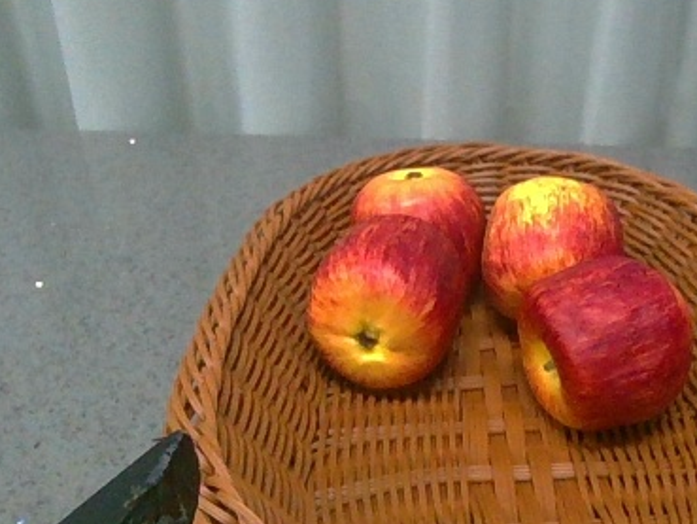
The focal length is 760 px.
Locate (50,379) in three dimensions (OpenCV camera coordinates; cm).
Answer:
(-14.2, 5.6, 37.6)

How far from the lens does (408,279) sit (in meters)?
0.306

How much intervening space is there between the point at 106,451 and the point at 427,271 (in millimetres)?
156

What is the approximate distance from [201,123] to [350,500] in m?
0.524

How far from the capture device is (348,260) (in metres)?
0.316

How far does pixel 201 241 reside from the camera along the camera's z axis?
1.651ft

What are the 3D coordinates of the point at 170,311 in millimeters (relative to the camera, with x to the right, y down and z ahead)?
(-97, 27, 428)

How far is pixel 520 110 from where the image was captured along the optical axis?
68.5cm

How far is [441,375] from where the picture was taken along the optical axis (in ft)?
1.135

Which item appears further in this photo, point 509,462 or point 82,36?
point 82,36

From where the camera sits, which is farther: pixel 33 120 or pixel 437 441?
pixel 33 120

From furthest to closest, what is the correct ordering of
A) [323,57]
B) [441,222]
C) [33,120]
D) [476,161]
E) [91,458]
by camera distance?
[33,120] > [323,57] > [476,161] > [441,222] > [91,458]

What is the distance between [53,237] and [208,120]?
0.829 feet

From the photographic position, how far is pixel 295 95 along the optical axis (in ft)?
2.238

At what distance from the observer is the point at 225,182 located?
59.2 centimetres

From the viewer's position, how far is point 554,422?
1.028 ft

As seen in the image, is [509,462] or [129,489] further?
[509,462]

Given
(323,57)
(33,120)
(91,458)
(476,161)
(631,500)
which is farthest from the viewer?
(33,120)

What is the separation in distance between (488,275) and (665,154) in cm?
36.0

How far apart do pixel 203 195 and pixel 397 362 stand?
0.297m

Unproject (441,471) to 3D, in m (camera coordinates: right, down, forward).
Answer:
(0.036, 0.082, 0.291)

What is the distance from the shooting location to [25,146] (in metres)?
0.670

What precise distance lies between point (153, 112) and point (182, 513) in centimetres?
66.2
